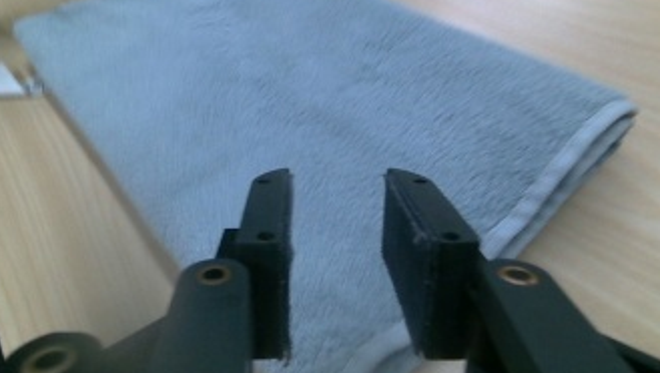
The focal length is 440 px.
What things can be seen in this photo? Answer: A blue-grey towel on a light wood-grain surface, a dark two-fingered gripper, and part of a white and metallic object at the left edge.
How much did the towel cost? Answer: The photo can't show its price.
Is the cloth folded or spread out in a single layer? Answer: The cloth is folded, with its layers visible along the right edge.
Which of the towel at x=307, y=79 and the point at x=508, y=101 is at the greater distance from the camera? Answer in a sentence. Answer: The more distant is the towel at x=307, y=79.
